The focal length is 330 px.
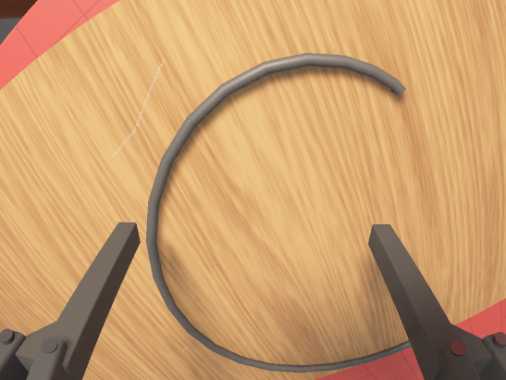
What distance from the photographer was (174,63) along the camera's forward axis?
0.119 metres

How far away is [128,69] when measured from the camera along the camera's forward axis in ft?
0.391

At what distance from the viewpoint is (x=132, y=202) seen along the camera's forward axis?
14.5cm

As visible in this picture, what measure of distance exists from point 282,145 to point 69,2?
107 mm

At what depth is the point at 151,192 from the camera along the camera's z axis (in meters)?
0.139

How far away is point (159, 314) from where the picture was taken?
6.99 inches

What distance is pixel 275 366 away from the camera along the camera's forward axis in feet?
0.648

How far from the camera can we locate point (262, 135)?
5.25 inches

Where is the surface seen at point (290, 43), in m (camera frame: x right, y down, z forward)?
(0.014, -0.055, 0.117)

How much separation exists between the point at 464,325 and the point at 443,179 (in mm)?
135

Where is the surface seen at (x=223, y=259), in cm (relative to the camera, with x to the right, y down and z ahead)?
(-1.4, 3.4, 16.0)

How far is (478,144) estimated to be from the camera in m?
0.136

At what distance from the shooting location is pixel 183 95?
12.5 cm

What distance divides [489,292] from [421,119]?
0.479 ft

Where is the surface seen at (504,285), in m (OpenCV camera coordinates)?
(0.177, 0.066, 0.182)
